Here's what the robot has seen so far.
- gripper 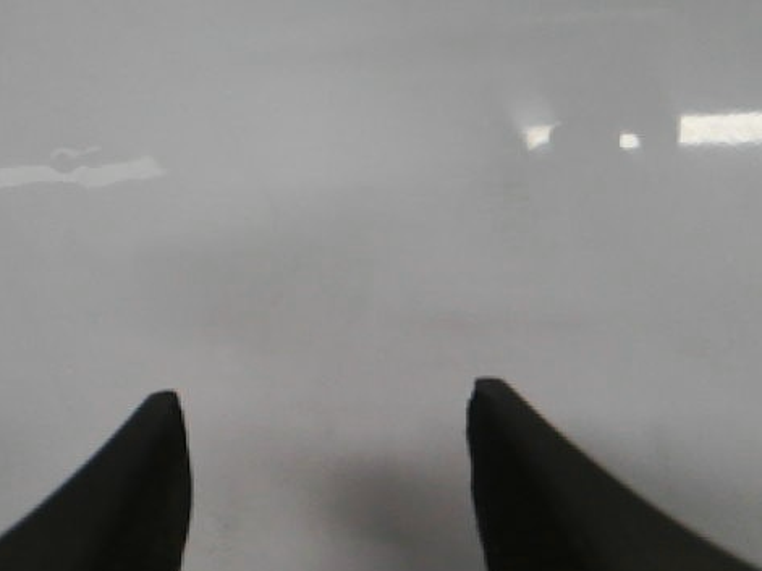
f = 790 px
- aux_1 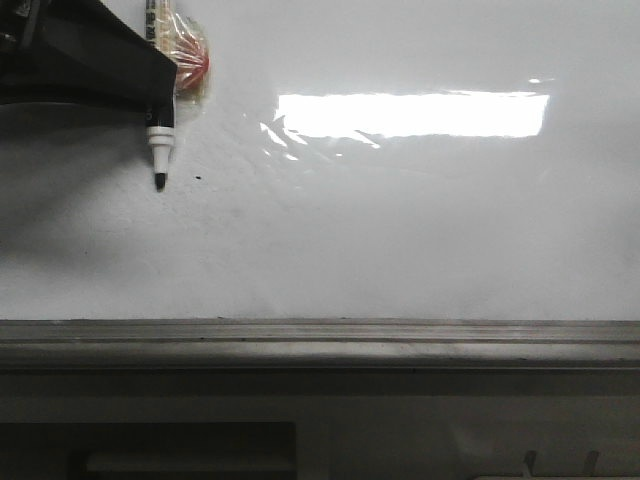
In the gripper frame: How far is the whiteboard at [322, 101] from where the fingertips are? 8.7 centimetres
